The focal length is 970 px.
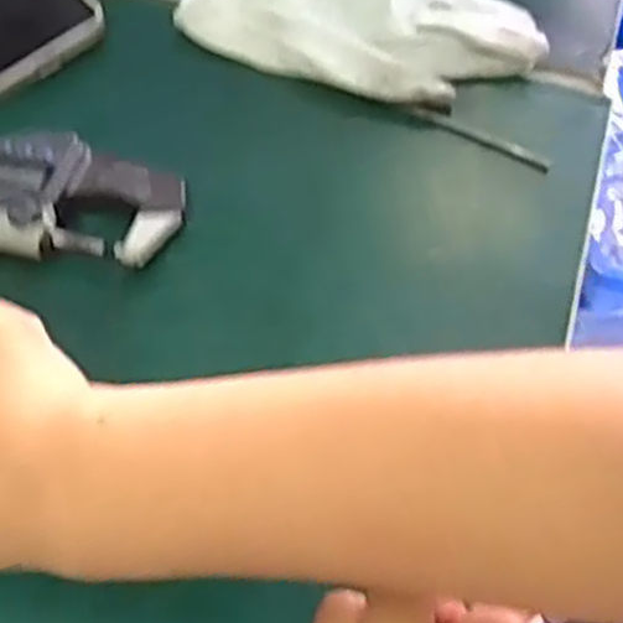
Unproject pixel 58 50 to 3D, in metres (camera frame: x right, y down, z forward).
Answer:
(-0.120, -0.124, 0.441)

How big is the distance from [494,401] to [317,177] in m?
0.201

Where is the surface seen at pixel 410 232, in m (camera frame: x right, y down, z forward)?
(0.041, -0.034, 0.400)

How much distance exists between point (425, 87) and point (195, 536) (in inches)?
9.34

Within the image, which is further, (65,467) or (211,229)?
(211,229)

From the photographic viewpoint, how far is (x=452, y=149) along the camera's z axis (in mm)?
419

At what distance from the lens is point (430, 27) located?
43.5cm

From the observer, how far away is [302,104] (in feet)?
1.423

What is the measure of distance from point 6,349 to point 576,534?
0.172m

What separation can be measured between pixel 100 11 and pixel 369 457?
29.5 centimetres

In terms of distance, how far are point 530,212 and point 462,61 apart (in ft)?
0.263

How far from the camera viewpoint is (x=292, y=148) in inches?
16.66

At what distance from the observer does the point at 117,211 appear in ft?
1.329

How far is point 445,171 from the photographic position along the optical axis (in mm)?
414

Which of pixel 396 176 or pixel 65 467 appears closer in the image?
pixel 65 467

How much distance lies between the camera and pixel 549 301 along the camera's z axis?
0.381 metres

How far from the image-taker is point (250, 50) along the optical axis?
1.442ft

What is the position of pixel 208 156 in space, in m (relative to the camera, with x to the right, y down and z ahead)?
(-0.046, -0.069, 0.424)

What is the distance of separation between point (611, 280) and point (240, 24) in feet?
1.797

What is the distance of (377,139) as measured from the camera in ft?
1.388
